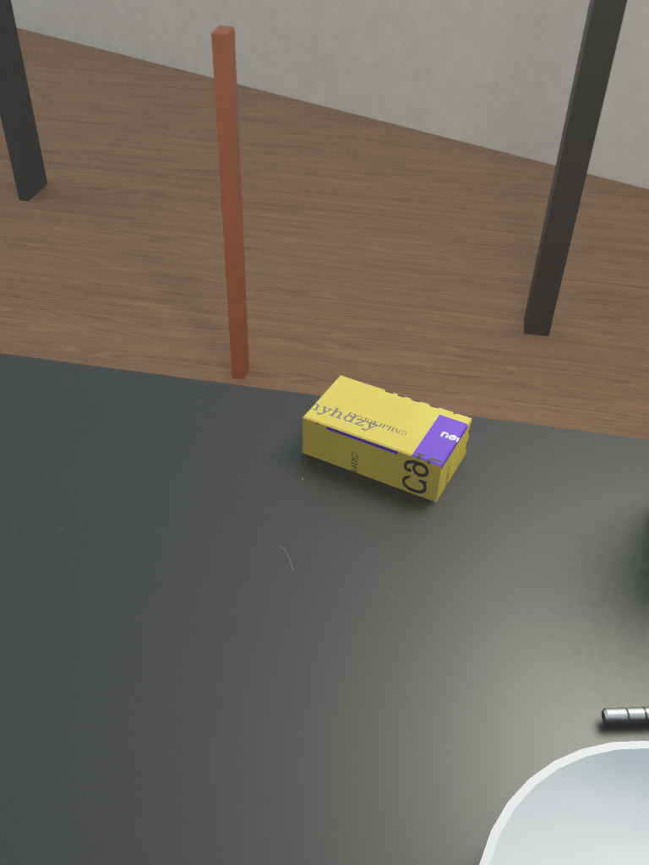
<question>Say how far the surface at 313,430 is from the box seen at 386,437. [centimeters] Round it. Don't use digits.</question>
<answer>Four centimetres</answer>
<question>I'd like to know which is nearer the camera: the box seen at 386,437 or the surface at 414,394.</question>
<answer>The box seen at 386,437</answer>
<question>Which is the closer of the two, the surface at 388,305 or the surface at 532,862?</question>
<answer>The surface at 532,862</answer>
